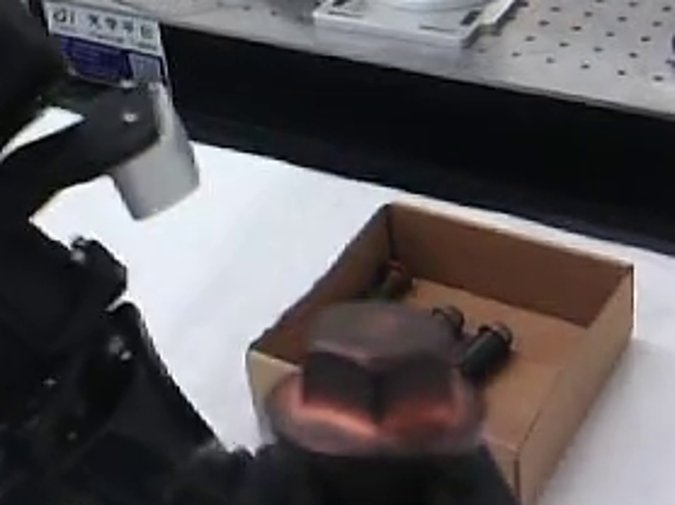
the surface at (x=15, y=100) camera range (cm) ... 34.4
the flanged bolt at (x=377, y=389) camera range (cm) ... 9.8
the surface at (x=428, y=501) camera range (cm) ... 9.5
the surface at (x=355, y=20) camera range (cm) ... 85.1
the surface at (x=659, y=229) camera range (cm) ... 75.3
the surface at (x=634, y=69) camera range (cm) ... 77.3
